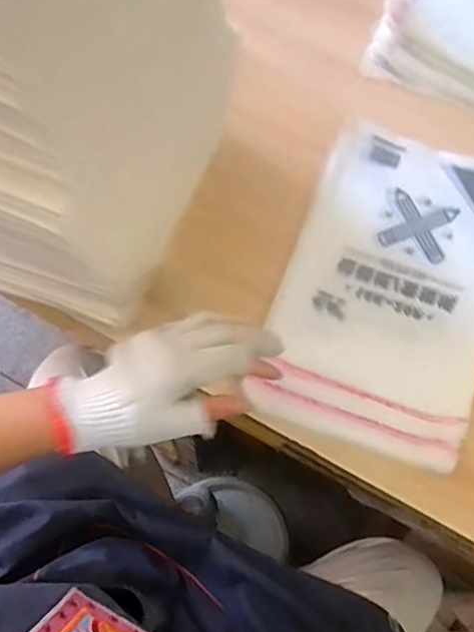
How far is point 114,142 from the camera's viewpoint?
0.399 m

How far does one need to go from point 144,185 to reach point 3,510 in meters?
0.330

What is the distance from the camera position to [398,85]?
0.723 m

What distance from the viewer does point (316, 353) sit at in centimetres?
55.5

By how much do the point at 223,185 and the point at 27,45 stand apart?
34.5 centimetres

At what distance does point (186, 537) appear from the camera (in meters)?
0.585

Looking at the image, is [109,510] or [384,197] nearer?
[109,510]

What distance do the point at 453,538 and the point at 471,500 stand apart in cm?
4.0

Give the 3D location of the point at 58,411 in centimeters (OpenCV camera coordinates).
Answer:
(-12.3, 7.2, 39.5)

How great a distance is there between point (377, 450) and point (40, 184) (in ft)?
1.151

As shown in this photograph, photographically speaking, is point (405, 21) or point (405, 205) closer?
point (405, 205)

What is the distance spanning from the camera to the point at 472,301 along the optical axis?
0.582 meters

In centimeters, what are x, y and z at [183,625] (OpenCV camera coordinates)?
(-4.6, 27.0, 44.6)

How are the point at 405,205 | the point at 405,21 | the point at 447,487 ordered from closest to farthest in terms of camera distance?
the point at 447,487 < the point at 405,205 < the point at 405,21

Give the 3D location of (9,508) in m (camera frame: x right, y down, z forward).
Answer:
(-0.222, 0.193, 0.533)

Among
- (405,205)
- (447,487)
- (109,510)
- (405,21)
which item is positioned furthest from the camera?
(405,21)

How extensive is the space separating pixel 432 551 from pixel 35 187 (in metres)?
1.007

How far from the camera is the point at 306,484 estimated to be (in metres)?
1.257

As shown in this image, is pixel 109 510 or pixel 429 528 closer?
pixel 429 528

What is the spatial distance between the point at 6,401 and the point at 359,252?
375mm

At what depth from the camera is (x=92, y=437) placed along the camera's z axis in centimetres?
39.5

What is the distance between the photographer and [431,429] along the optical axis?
519mm

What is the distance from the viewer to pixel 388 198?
64.3 centimetres
